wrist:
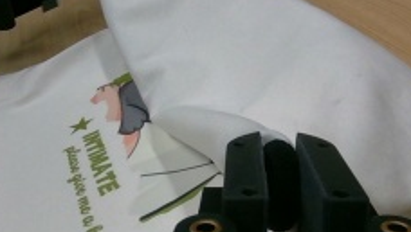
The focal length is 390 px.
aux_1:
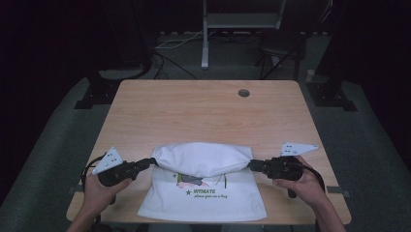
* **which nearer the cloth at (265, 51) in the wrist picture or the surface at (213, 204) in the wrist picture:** the surface at (213, 204) in the wrist picture
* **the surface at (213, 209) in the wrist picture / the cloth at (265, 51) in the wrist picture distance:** 5.4 inches
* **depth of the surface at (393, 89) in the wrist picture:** 5.8 inches
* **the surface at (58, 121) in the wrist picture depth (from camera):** 11.4 inches
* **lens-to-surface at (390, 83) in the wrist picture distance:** 5.9 inches
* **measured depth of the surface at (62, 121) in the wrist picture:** 11.4 inches
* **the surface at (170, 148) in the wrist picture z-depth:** 8.8 inches
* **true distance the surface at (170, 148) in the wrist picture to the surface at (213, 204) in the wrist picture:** 5.6 inches
